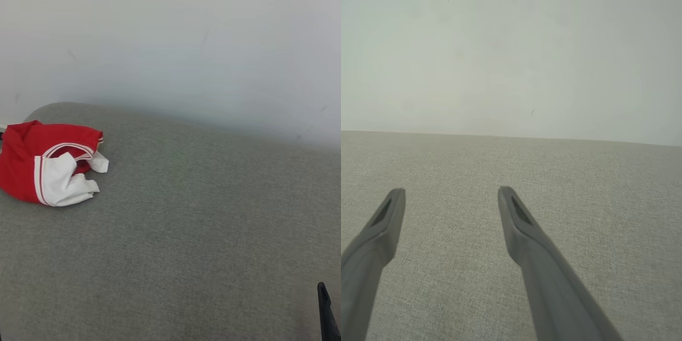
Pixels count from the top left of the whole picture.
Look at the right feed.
Q1. What distance is there between the point at (620, 275) and the point at (475, 322) in centimetres? Answer in a sentence.
A1. The real-world distance between the point at (620, 275) and the point at (475, 322) is approximately 11.7cm.

Q2. Find the distance between the point at (607, 13) and the camera. Give it in centimetres. Answer in a sentence.
A2. The estimated depth of the point at (607, 13) from the camera is 47.7cm.

Q3. Camera-to-point at (475, 322) range in centimetres? Answer in a sentence.
A3. The scene depth at the point at (475, 322) is 15.5cm.

Q4. Compare the point at (537, 252) with the point at (367, 311): which one is closer to the camera? Answer in a sentence.
A4. Of the point at (537, 252) and the point at (367, 311), the shallower in depth is the point at (367, 311).

Q5. Depth to the point at (543, 55), please. Give it in centimetres. Answer in a sentence.
A5. Relative to the camera, the point at (543, 55) sits at a depth of 52.2cm.

Q6. Straight-line distance, the point at (543, 55) to the point at (638, 126) in centimetres? Answer in a sentence.
A6. The point at (543, 55) and the point at (638, 126) sit about 25.1cm from each other.

